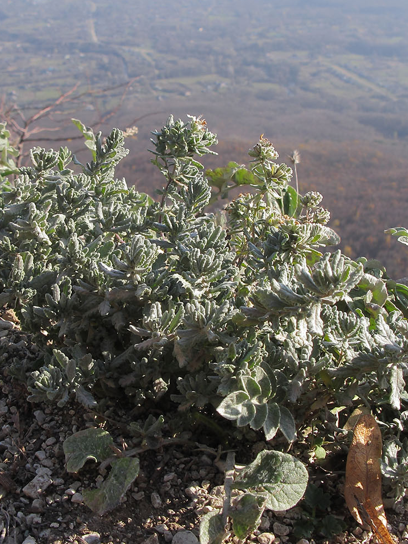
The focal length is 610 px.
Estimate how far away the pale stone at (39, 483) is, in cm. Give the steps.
Endpoints: (48, 469), (26, 496)
Actual span ≈ 2.4 cm
Span in the image = sqrt((48 - 26)^2 + (496 - 469)^2) = 35 px
Depth = focal length * actual span / span in the image = 610 * 2.4 / 35 = 41.8 cm
